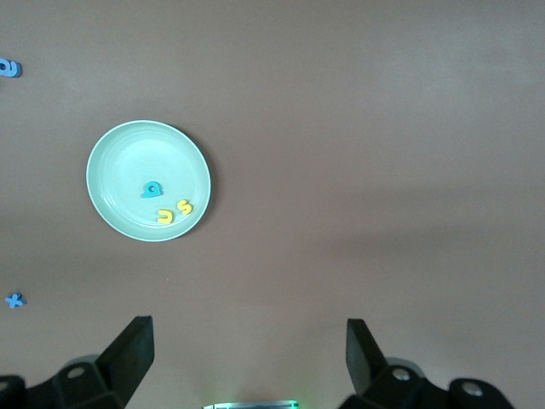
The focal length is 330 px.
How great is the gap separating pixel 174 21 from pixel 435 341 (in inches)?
29.21

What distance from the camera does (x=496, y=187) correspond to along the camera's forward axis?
1.895ft

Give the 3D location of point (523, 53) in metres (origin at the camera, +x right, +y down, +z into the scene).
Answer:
(0.399, -0.245, 0.525)

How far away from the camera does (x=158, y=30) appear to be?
499mm

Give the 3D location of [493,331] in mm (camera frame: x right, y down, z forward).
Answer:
(436, 250, 650)

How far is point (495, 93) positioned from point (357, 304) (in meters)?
0.436

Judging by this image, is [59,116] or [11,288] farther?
[11,288]

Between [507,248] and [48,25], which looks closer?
[48,25]

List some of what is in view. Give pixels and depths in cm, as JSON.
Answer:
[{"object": "green plate", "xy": [128, 171], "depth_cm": 54.4}]

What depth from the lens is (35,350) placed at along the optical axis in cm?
62.8

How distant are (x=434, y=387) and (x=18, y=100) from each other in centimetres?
65.5

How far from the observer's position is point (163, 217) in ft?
1.847

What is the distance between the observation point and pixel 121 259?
588 mm

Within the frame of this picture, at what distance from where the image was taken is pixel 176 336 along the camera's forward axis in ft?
2.070

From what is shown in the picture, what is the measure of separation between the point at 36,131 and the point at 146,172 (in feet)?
0.610

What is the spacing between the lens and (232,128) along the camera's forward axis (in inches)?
21.20

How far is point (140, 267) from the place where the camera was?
59.3 cm

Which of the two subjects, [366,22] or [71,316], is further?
[71,316]
